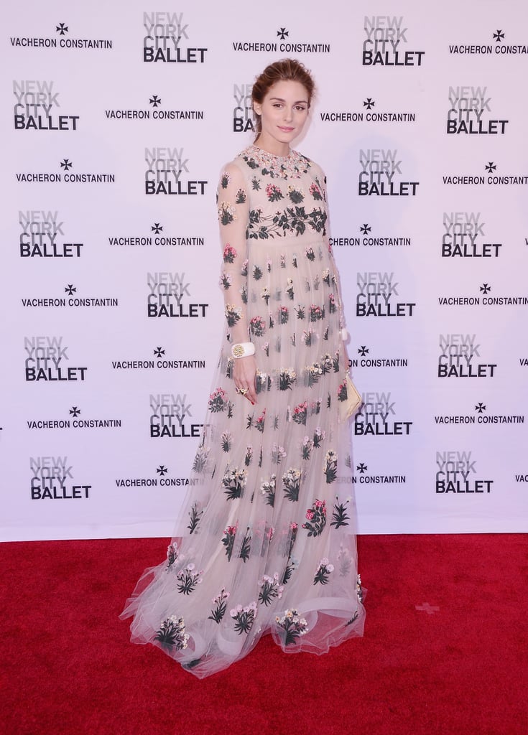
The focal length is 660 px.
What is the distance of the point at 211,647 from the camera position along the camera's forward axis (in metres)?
2.45

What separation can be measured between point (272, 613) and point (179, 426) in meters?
1.24

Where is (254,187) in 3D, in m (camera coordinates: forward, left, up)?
(2.37, 0.03, 0.64)

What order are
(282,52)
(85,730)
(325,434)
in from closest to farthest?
(85,730) → (325,434) → (282,52)

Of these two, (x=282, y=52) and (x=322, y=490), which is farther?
(x=282, y=52)

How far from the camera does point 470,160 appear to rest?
131 inches

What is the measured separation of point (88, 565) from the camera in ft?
10.5

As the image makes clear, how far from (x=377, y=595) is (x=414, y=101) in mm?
2356

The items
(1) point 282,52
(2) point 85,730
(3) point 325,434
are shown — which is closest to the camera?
(2) point 85,730

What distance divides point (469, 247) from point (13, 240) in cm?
230

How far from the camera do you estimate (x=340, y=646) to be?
254 cm

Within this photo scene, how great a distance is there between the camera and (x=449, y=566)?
3.22 m

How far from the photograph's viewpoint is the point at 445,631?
104 inches

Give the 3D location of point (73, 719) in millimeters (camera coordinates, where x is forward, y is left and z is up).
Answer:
(2139, 614, -1136)

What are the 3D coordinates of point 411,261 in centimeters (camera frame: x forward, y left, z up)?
(342, -76, 55)

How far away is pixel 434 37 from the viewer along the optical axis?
3217 mm

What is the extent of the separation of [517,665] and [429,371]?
1.54 metres

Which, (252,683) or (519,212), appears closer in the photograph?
(252,683)

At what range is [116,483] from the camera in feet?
11.7

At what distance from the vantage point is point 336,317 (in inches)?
104

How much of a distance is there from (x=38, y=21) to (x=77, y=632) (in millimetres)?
2730

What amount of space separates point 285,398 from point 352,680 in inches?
40.3

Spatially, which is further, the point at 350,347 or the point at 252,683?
the point at 350,347
